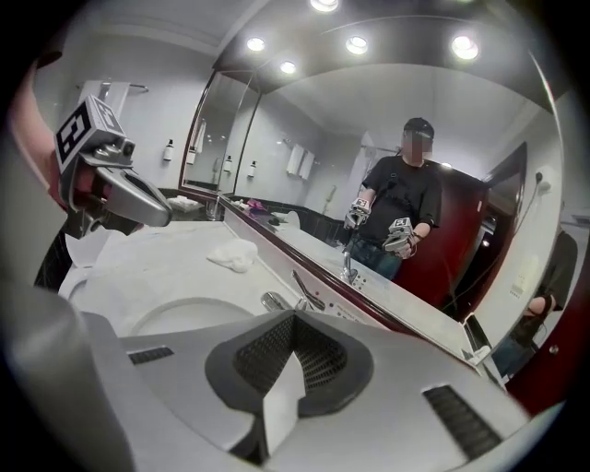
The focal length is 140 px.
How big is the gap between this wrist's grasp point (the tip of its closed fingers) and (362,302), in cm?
27.4

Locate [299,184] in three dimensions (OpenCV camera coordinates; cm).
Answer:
(4.0, -75.3, 184.7)

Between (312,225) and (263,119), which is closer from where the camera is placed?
(263,119)

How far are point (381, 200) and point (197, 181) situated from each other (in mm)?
1757

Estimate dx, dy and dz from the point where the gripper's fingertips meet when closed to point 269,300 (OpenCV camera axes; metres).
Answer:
(-0.069, 0.124, 0.267)

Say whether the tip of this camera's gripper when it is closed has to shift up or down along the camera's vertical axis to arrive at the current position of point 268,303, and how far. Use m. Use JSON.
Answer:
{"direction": "down", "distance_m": 0.128}

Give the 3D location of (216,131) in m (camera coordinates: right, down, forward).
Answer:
(-0.874, -1.178, 1.163)

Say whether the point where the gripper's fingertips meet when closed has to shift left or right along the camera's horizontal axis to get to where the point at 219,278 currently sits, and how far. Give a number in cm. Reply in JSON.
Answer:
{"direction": "left", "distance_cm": 23.1}

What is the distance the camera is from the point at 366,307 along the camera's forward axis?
0.291 m

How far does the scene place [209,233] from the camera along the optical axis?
637mm

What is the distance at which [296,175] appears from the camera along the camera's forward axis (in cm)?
173.8

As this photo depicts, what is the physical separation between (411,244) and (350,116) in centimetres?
172.4

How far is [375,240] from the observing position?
2.766ft

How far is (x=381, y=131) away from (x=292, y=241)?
1.793m

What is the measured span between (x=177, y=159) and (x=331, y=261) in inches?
53.65

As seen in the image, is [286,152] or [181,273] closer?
[181,273]

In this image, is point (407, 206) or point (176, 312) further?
point (407, 206)

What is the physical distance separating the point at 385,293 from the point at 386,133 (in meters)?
1.866

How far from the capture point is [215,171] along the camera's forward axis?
131.3cm

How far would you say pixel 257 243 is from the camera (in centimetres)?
57.1

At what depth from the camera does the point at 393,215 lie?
760 mm

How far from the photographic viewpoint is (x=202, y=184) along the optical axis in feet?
4.352

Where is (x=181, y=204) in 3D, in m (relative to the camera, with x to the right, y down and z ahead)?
(-0.771, -0.235, 0.759)

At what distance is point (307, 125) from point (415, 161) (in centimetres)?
144.7

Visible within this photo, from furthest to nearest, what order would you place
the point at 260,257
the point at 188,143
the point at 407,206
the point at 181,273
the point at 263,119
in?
the point at 263,119
the point at 188,143
the point at 407,206
the point at 260,257
the point at 181,273

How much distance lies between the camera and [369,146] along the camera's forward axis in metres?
1.501

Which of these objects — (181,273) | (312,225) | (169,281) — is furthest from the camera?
(312,225)
